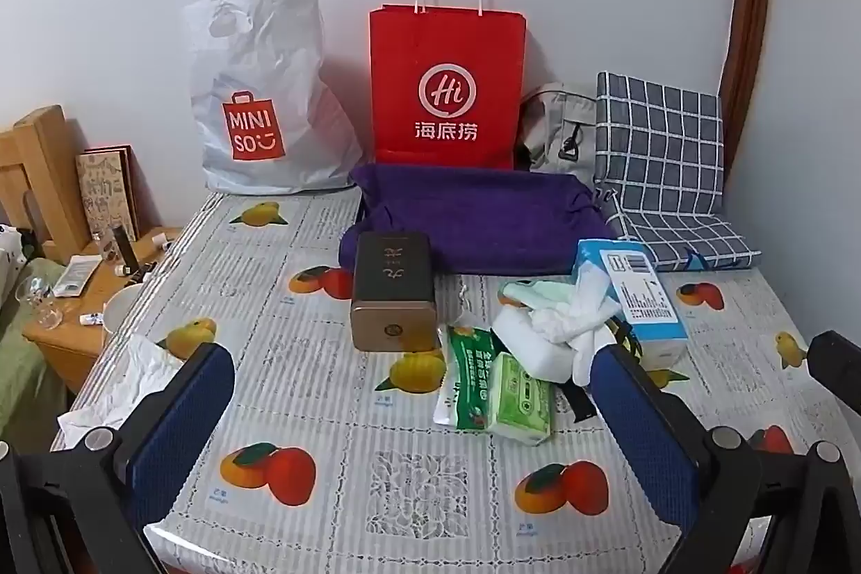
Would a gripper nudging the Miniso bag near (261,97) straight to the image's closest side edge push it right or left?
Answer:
Left
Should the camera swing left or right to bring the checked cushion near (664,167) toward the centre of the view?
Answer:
Right
